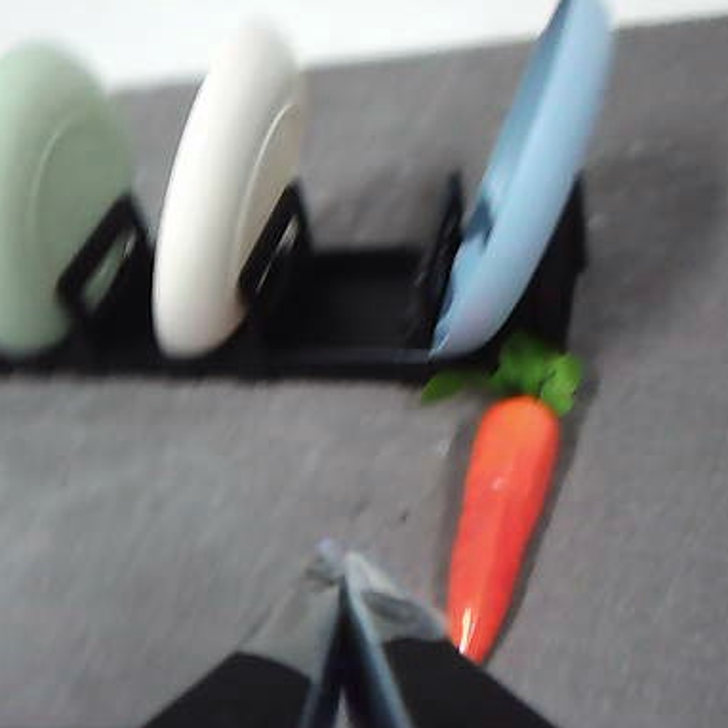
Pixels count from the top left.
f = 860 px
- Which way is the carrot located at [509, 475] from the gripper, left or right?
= right
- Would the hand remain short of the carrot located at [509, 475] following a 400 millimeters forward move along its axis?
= No
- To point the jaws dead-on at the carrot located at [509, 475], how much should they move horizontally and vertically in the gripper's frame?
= Right 77 millimeters; down 100 millimeters
